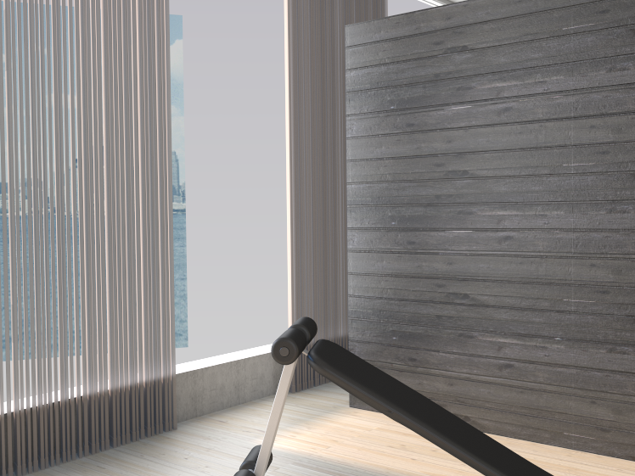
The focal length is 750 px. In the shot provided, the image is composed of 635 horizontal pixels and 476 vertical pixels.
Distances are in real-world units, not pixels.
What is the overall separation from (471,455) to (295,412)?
2103mm

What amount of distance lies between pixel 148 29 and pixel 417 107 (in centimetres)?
142

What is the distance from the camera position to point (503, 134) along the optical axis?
11.9 feet

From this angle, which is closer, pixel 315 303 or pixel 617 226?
pixel 617 226

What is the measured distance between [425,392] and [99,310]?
5.62 ft

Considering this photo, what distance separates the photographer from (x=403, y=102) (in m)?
3.98

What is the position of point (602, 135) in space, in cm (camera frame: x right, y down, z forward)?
(126, -45, 336)

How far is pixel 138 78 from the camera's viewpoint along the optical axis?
12.1ft

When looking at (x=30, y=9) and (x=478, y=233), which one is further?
(x=478, y=233)

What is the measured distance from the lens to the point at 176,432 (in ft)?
12.5

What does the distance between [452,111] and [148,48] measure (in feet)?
5.10

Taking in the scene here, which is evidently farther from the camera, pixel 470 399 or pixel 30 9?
pixel 470 399

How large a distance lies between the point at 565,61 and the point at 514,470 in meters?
1.99

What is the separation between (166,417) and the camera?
381 cm

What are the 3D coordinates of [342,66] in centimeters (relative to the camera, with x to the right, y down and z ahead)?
(16, -113, 496)

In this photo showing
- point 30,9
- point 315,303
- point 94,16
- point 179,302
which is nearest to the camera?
point 30,9

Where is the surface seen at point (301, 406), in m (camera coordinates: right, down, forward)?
(-0.09, 0.96, 4.28)

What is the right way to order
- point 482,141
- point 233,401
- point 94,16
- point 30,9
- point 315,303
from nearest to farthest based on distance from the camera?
point 30,9, point 94,16, point 482,141, point 233,401, point 315,303

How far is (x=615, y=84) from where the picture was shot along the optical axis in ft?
10.9

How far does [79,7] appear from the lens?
343 centimetres

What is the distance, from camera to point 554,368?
3.53 metres

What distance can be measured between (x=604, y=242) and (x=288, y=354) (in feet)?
6.03

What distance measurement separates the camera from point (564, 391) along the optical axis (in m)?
3.50
